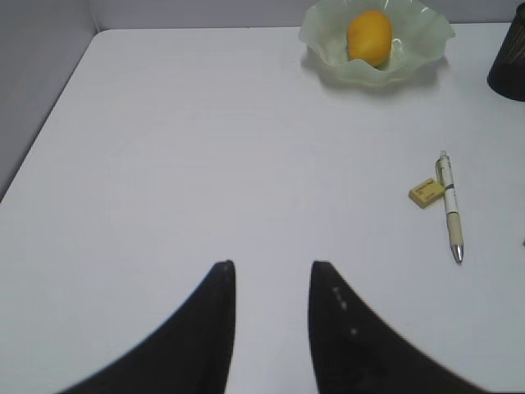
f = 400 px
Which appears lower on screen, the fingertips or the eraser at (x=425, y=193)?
the fingertips

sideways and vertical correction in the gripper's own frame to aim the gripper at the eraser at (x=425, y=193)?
16.7cm to the right, 9.1cm down

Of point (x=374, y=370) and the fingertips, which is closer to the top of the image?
the fingertips

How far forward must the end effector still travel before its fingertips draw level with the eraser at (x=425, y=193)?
29.5cm

